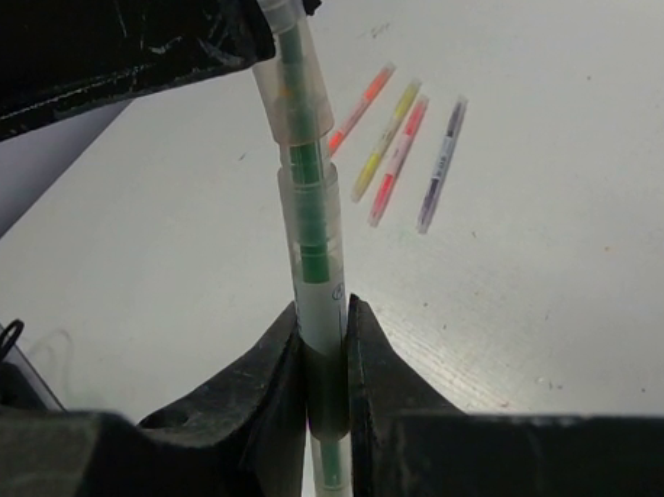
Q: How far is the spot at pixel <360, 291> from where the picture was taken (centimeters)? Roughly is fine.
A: 51 cm from the camera.
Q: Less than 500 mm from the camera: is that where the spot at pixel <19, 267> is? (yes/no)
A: no
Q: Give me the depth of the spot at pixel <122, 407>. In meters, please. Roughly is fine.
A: Maybe 0.54 m.
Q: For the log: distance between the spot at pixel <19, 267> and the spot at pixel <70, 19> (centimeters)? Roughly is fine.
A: Looks like 68 cm.
